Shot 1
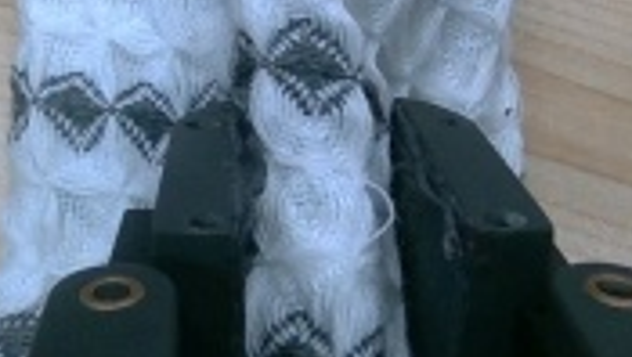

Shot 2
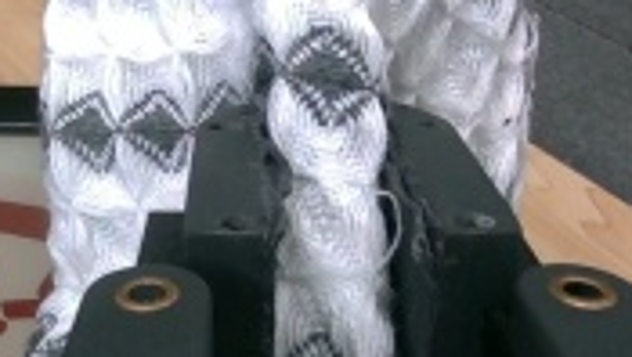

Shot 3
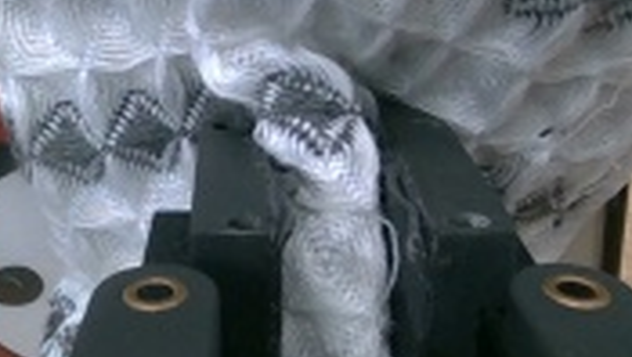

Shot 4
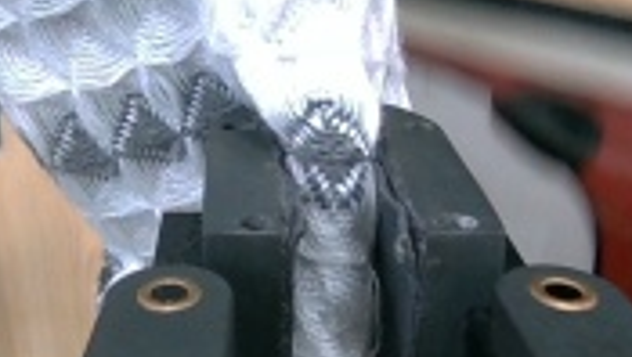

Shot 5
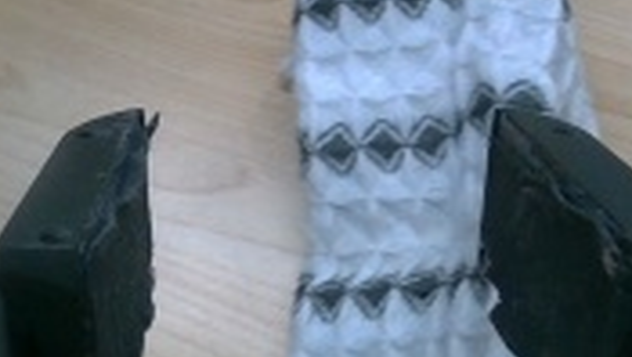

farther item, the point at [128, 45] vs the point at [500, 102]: the point at [128, 45]
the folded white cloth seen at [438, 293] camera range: 165 millimeters
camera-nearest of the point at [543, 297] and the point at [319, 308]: the point at [543, 297]
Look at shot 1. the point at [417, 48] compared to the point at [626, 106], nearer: the point at [417, 48]
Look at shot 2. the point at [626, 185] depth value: 1187 millimeters
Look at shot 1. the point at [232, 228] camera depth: 72 millimeters
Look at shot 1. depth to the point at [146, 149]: 99 millimeters
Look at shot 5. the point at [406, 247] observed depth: 175 millimeters
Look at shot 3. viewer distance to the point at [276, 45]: 89 millimeters
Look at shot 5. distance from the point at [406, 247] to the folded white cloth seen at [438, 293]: 14 millimeters
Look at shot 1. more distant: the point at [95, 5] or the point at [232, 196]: the point at [95, 5]
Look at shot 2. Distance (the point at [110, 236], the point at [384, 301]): 42 millimeters
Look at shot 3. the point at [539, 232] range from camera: 115 millimeters
